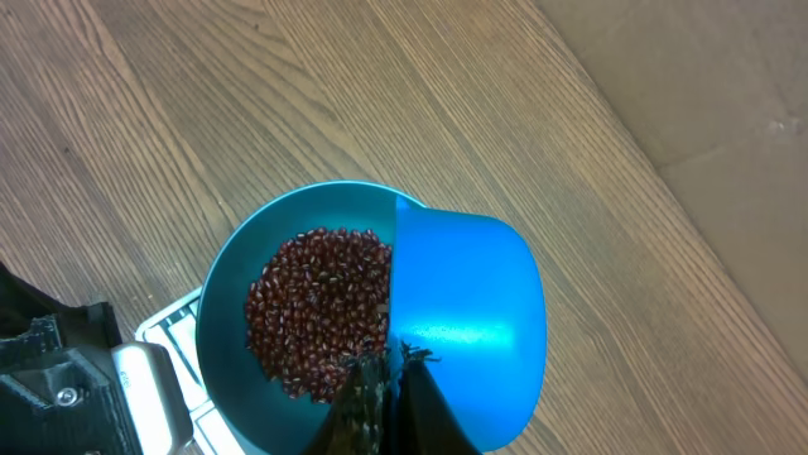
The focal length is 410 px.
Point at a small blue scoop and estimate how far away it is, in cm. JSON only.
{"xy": [467, 297], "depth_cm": 10.0}
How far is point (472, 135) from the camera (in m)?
0.390
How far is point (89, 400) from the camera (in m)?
0.125
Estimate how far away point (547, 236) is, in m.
0.387
